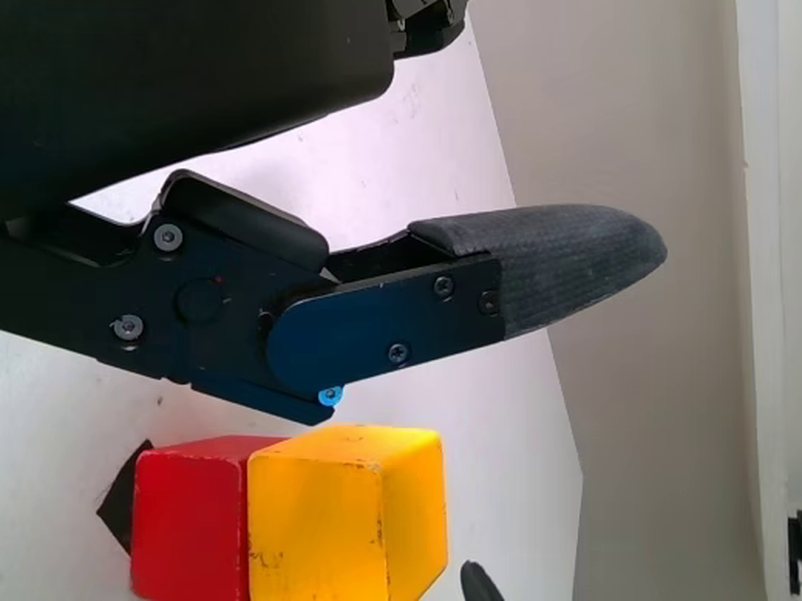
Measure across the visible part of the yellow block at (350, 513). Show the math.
Physical size ≈ 6.4 cm
Endpoints: (249, 513), (445, 513)
Size in pixels = 445 - 249 = 196 px
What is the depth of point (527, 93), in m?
0.614
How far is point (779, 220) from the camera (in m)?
0.520
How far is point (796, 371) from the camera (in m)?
0.641
